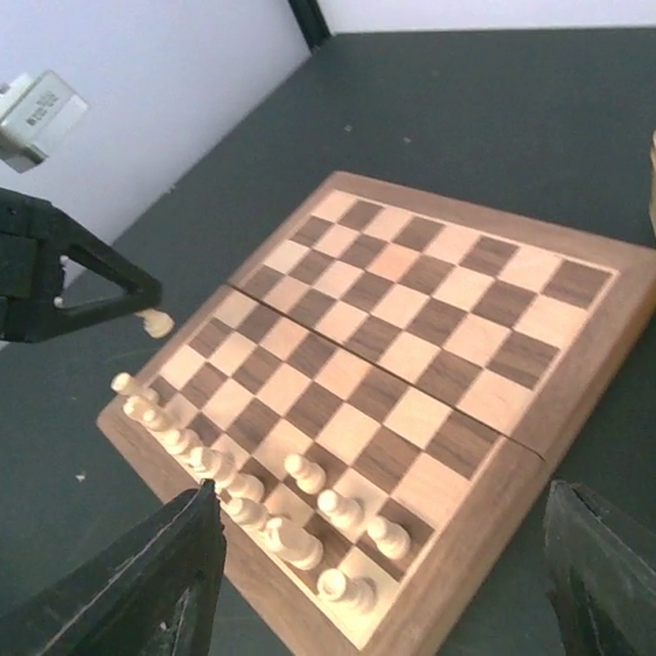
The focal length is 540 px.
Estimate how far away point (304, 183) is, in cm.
53.3
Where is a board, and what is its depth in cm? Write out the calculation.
Position in the image: (421, 342)
Edges: (236, 588), (484, 208)
Size in pixels = sqrt((484 - 236)**2 + (588 - 208)**2) = 454 px
Physical size ~ 28.6 cm
Distance from the camera = focal length * physical size / size in pixels = 540 * 28.6 / 454 = 34.0 cm
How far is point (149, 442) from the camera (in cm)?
36.4
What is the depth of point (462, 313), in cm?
33.0
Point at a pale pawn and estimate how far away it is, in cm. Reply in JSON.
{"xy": [391, 539], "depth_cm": 24.8}
